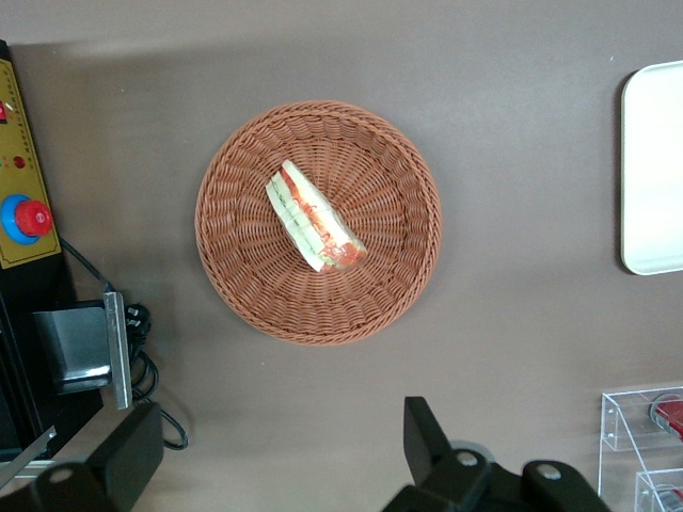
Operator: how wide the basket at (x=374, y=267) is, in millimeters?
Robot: 292 millimeters
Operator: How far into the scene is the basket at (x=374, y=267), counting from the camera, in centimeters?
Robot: 54.7 centimeters
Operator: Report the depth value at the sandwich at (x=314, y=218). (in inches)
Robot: 17.4 inches
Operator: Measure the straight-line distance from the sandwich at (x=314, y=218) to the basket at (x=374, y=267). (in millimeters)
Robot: 138 millimeters
